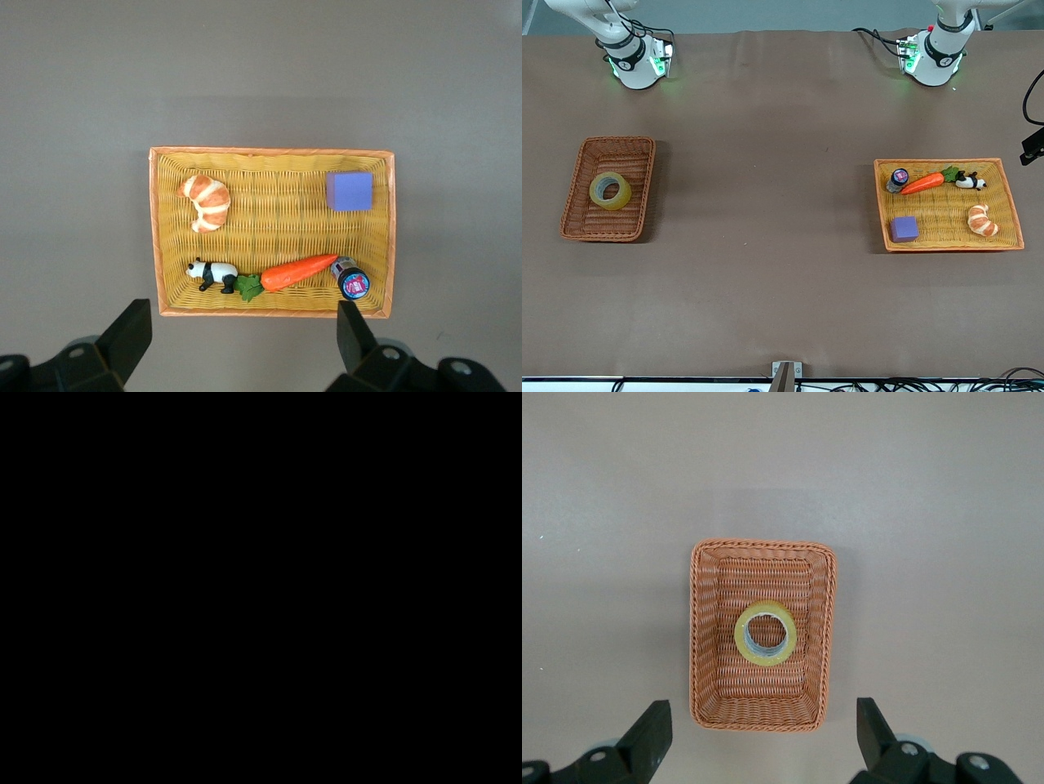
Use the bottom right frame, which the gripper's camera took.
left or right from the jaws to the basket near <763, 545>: left
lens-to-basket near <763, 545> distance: 534 mm
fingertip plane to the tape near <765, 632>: 429 mm
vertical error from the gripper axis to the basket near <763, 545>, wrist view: up 91 mm
